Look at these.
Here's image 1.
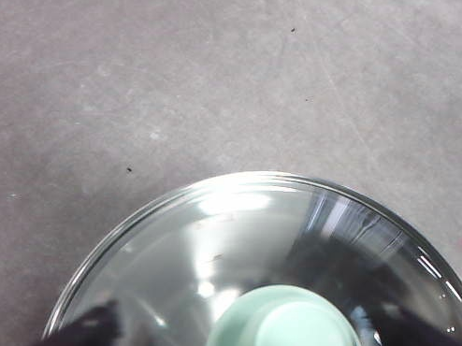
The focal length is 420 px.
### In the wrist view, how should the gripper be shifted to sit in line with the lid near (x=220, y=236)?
1.1 centimeters left, 0.3 centimeters up.

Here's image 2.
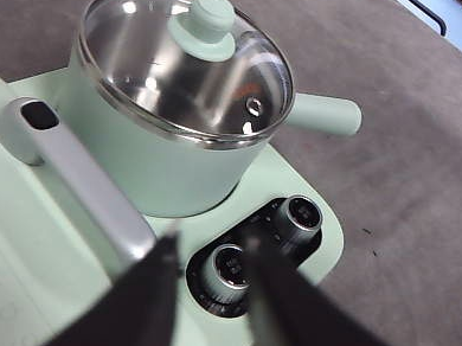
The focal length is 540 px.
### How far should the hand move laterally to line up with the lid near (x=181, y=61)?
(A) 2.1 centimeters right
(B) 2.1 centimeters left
(B)

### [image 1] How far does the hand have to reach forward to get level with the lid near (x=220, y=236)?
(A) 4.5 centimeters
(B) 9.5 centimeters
(A)

